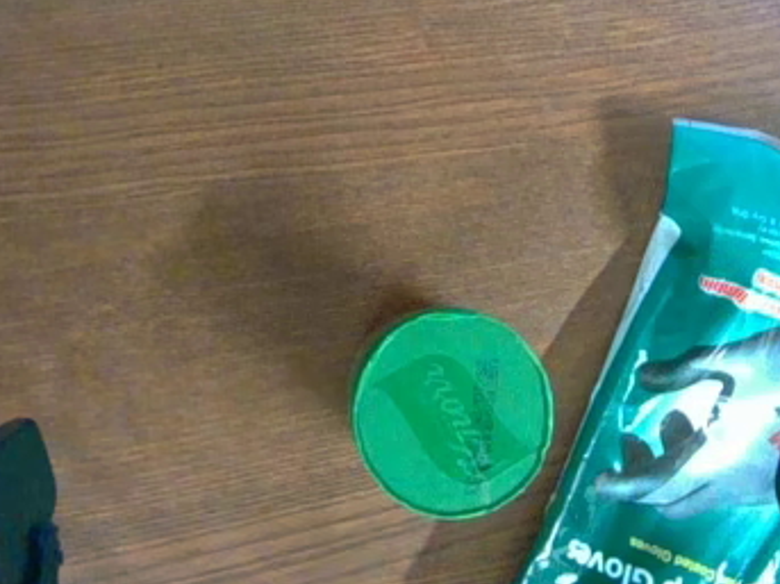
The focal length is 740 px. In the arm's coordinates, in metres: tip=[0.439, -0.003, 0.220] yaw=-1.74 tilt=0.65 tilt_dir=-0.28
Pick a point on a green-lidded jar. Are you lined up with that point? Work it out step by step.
Green-lidded jar: pixel (451, 380)
Spot straight below the gripper: (378, 386)
Offset right in the image ~ 0.024 m
Offset up in the image ~ 0.001 m
Image right, in the arm's axes = (cos(yaw), sin(yaw)) = (cos(-1.74), sin(-1.74)) = (-0.168, -0.986)
Image up, in the arm's axes = (-sin(yaw), cos(yaw)) = (0.986, -0.168)
Move = offset right * image right + offset up * image up = 0.024 * (-0.168, -0.986) + 0.001 * (0.986, -0.168) = (-0.003, -0.024) m
New position = tip + move = (0.439, -0.003) + (-0.003, -0.024) = (0.436, -0.027) m
Length of the move = sqrt((-0.003)**2 + (-0.024)**2) = 0.024 m
Lined up (within 0.02 m)? 0.024 >= 0.02, so no
